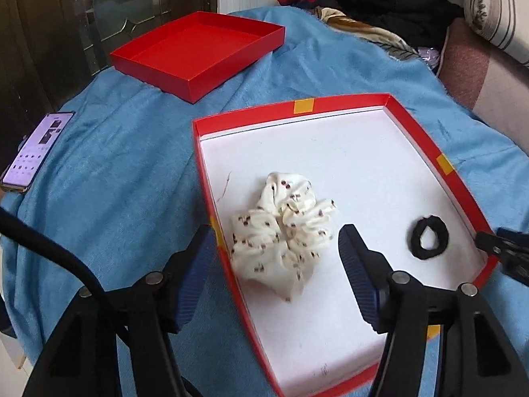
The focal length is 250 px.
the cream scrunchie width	5.7cm.
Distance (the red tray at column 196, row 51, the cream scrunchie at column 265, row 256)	37.6cm.
